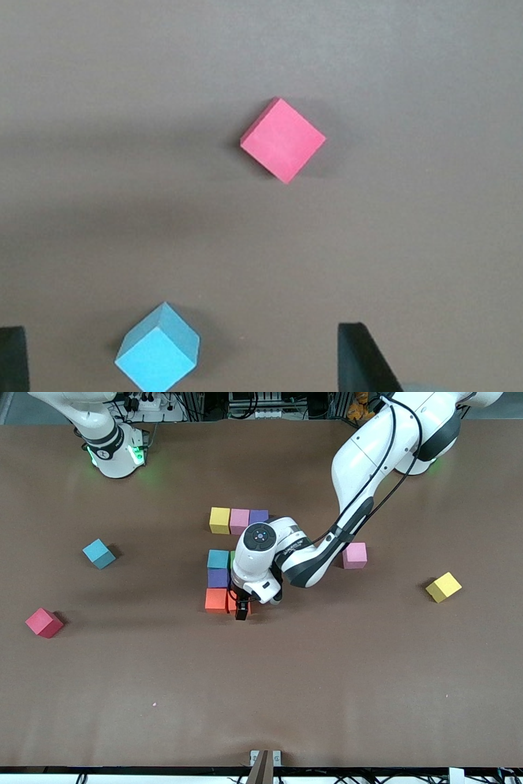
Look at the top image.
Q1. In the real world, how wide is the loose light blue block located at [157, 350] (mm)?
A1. Approximately 81 millimetres.

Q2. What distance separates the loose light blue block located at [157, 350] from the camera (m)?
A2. Its depth is about 0.536 metres.

